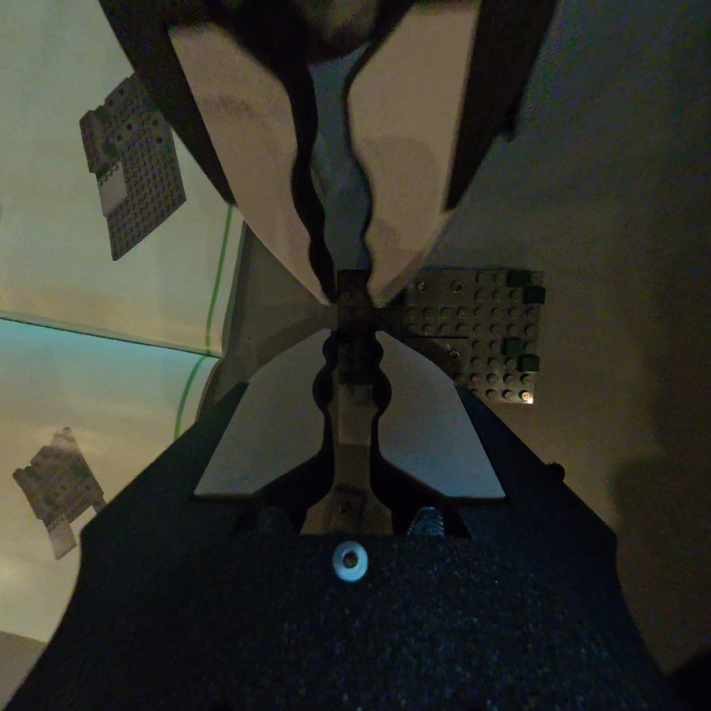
Question: does the surface at (54, 151) sit further than 8.9 cm away from the lens
Return a boolean.
Answer: True

Question: Depth estimate for the surface at (332, 336), please. Measure in centimeters. No need to be exact.
Answer: I'd estimate 12 cm.

Question: distance camera the surface at (161, 598)
Measure in centimeters. No need to be exact.
Answer: 4 cm or so.

Question: Depth of the surface at (149, 376) from the viewer? Measure in centimeters. No need to be exact.
Answer: Roughly 15 cm.

Question: Please compute the straight-line distance between the surface at (54, 151) and the surface at (78, 52). Measure in centimeters. No need to be exact.
Answer: 6 cm or so.

Question: distance camera the surface at (44, 283)
Measure in centimeters. No need to be exact.
Answer: It's 17 cm away.

